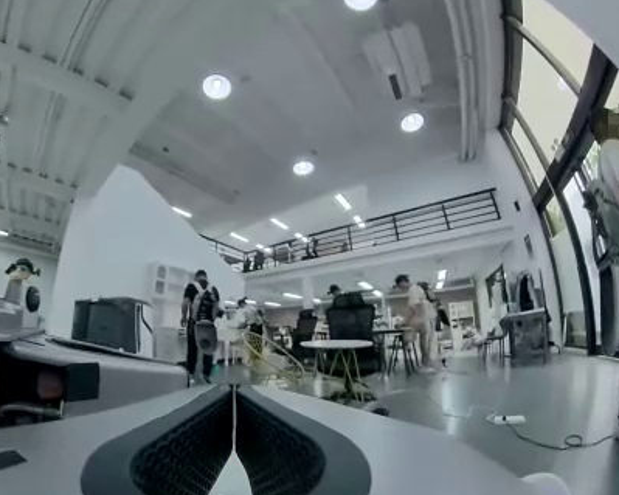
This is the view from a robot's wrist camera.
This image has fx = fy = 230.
What's the depth of the surface at 121,345 in this frame? Reply in plain English. Answer: Close to 1.78 metres.
Can you tell me whether the surface at 306,124 or the surface at 227,354 is closer to the camera? Reply in plain English. Answer: I'd say the surface at 227,354.
Less than 4 metres from the camera: is that where the surface at 273,207 is? Return a boolean. Answer: false
What's farther from the viewpoint: the surface at 72,132 or the surface at 326,72? Reply in plain English. Answer: That would be the surface at 326,72.
Estimate the true distance between the surface at 227,354 and the surface at 306,124. Reply in plain English. Answer: I'd say 5.61 metres.
Under 0.8 metres from the camera, the surface at 93,118? Return a boolean. Answer: false
